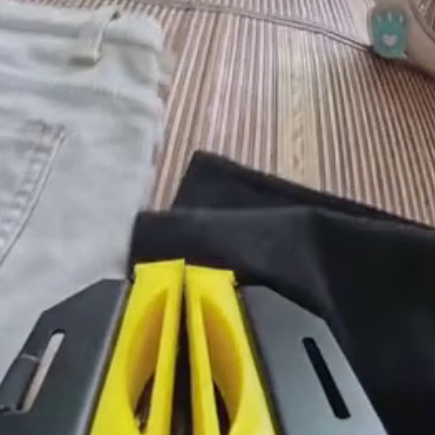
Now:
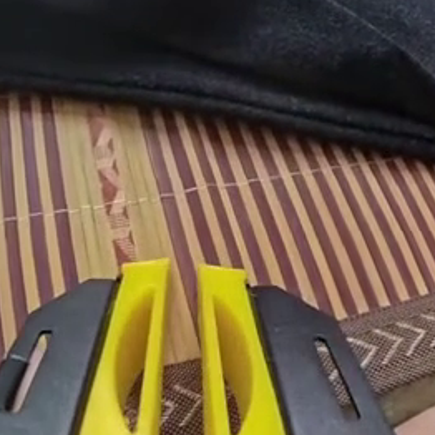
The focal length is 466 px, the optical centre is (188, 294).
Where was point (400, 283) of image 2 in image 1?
out of view
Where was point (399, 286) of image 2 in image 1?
out of view
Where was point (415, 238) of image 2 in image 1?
out of view
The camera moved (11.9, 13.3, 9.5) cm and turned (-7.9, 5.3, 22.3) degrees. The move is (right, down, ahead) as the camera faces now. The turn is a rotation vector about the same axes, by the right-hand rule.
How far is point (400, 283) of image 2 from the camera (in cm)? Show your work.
In image 1: out of view, so can't triangulate
Depth by eye ~ 21.5 cm
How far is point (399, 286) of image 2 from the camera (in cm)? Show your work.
In image 1: out of view, so can't triangulate
Depth by eye ~ 21.4 cm
